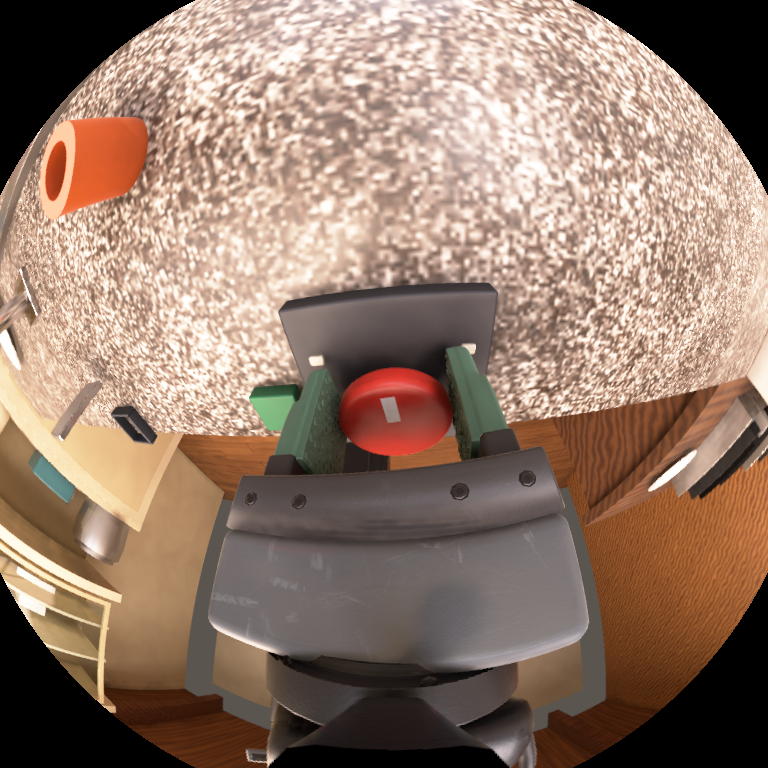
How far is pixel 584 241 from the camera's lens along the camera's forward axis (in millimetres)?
91

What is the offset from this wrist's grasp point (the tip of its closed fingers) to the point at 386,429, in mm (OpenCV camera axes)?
(-3, 20, -8)

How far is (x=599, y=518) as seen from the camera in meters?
0.532

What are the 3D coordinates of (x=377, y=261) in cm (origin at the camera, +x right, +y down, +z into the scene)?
(-0.3, -5.7, 11.0)

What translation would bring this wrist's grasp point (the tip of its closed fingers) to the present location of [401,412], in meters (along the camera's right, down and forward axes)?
(0.004, 0.011, -0.017)

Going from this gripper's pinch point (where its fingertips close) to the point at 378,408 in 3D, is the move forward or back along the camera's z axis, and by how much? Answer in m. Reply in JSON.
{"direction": "back", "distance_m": 0.018}

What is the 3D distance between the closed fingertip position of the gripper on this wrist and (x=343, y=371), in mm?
28

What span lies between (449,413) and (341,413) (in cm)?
5.0

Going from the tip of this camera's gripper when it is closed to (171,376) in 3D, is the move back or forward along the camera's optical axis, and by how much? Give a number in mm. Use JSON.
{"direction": "forward", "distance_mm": 27}

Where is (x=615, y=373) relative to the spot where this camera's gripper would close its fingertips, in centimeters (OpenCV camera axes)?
(18.2, -1.0, 1.7)

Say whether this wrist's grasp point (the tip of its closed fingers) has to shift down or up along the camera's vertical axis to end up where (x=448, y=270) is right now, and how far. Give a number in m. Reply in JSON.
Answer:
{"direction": "up", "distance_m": 0.055}

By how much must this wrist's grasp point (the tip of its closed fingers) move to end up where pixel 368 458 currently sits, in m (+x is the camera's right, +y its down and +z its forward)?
(-0.066, 0.297, 0.872)

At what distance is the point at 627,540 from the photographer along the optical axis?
1.112m

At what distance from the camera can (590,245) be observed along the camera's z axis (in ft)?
0.302

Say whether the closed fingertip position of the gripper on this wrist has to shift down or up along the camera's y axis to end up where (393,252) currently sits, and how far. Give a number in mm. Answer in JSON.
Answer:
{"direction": "up", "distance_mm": 61}

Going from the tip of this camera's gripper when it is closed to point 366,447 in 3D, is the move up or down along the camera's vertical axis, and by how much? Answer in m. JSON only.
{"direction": "down", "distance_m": 0.032}

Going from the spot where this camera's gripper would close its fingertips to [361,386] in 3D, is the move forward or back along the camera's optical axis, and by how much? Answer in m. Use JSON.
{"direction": "back", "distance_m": 0.023}

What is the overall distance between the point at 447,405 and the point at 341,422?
50 millimetres

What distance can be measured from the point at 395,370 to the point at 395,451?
1.95 inches

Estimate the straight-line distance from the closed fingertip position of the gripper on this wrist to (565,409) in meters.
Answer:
0.152
